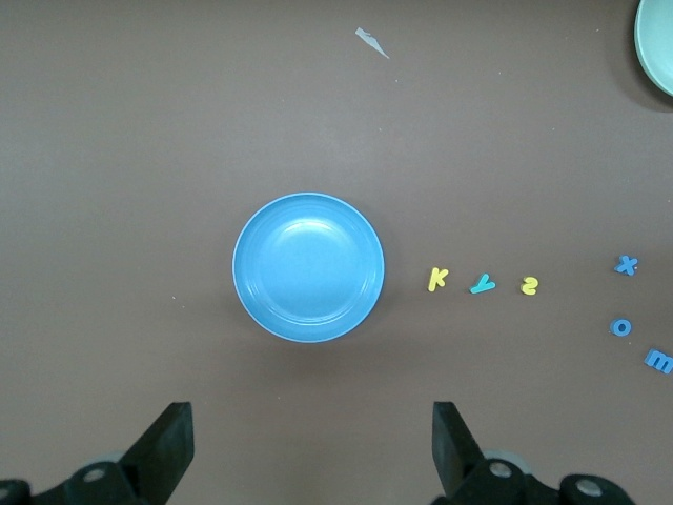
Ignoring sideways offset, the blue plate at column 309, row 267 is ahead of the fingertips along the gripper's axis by 15.3 inches.
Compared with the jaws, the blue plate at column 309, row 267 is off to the left.
